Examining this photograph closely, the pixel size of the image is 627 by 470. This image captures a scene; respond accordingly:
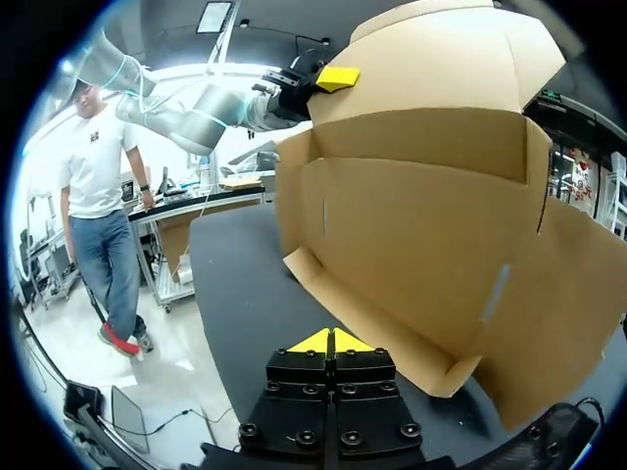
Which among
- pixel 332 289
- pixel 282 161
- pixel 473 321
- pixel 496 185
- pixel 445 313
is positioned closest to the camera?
pixel 496 185

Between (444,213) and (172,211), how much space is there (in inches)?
52.27

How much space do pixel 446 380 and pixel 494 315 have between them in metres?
0.065

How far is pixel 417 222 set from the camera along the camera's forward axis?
0.137 m

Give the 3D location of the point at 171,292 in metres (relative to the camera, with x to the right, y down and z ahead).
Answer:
(-1.127, 0.300, 1.152)

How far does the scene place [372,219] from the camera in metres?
0.174

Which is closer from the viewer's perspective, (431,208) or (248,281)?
(431,208)

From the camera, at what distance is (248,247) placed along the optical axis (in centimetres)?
36.0

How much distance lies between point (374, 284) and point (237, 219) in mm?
454

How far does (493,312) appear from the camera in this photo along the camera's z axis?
0.098m

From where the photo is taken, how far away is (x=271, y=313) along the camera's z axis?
0.207 meters

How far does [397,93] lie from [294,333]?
21.8cm

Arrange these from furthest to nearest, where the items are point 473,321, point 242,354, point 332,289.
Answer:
point 332,289
point 242,354
point 473,321

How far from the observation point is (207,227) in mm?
462

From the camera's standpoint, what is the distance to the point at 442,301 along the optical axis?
5.22 inches

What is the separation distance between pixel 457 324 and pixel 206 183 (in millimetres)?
1655

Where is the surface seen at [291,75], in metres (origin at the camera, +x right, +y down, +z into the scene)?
(-0.045, -0.213, 0.181)

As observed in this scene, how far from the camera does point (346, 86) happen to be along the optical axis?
0.145 meters

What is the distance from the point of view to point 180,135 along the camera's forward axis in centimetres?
29.3

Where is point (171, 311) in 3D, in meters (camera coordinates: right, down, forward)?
(-1.114, 0.436, 1.111)

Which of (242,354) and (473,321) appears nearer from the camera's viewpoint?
(473,321)

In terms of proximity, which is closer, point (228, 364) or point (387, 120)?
point (387, 120)
